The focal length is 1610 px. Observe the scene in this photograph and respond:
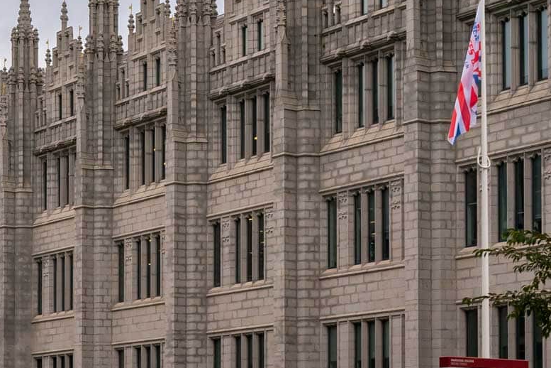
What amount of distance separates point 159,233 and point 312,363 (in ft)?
36.3

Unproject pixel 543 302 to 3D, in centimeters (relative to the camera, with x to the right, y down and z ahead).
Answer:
(408, 180, 2502)

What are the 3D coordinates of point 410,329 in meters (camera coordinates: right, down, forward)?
(3.98, 4.30, 48.27)

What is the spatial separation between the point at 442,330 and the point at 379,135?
6856 mm

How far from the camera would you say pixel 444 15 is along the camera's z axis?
1941 inches

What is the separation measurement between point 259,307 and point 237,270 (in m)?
2.33

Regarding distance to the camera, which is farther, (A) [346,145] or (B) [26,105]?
(B) [26,105]

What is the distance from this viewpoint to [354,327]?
52295mm

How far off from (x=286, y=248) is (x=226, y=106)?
7.37m

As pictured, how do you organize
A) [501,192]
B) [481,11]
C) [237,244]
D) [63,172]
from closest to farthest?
1. [481,11]
2. [501,192]
3. [237,244]
4. [63,172]

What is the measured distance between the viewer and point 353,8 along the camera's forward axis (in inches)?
2082

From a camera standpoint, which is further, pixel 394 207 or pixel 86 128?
pixel 86 128

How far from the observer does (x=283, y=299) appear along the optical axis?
53377 mm

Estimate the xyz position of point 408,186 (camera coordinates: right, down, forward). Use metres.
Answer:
(3.98, 0.08, 49.04)

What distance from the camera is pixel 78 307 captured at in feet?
211

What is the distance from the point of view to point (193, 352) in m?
58.6

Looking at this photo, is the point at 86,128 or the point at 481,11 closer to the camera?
the point at 481,11

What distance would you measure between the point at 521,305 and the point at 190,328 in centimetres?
3449

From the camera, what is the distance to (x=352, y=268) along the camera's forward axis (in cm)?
5214

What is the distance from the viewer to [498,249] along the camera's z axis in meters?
36.2

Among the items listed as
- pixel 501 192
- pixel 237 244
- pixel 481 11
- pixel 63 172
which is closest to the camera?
pixel 481 11

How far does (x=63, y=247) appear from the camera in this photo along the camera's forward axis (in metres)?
67.8

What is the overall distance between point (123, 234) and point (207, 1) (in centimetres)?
1037
